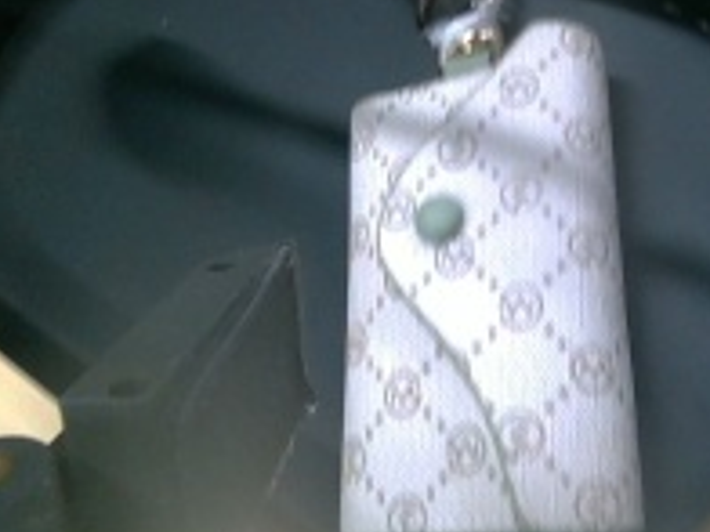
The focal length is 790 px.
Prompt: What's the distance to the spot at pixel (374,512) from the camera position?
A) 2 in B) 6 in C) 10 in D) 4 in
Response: B) 6 in

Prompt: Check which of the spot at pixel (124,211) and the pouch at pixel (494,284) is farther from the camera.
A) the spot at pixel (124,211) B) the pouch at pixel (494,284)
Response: A) the spot at pixel (124,211)

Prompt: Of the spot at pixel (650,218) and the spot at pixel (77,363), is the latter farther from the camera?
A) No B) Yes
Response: B) Yes

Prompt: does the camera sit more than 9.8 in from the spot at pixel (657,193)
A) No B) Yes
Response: A) No

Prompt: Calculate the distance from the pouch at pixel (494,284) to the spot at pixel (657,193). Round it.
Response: 2 in.

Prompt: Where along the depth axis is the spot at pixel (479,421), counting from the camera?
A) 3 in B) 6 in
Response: B) 6 in

